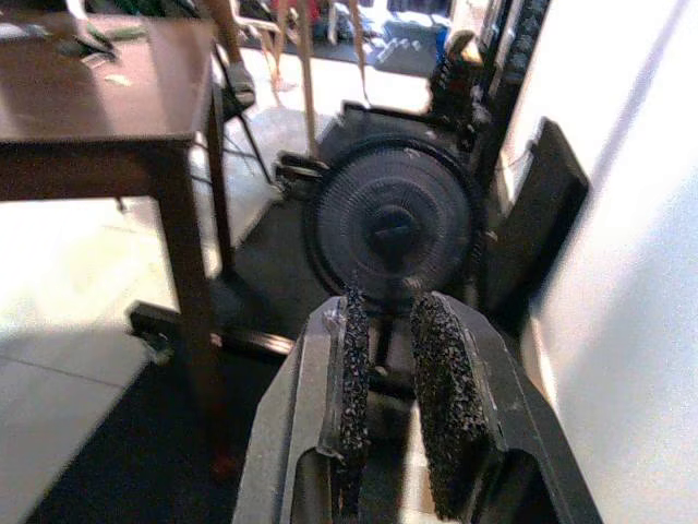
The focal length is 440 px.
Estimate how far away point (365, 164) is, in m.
0.79
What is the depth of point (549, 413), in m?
0.07
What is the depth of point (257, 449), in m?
0.07
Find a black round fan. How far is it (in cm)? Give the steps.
Pixel: (390, 217)
Opposite edges: (317, 191), (466, 255)
Size in the image = sqrt((466 - 317)^2 + (255 - 191)^2) = 162 px
True size: about 29.4 cm
Depth = focal length * true size / size in the image = 440 * 29.4 / 162 = 79.9 cm
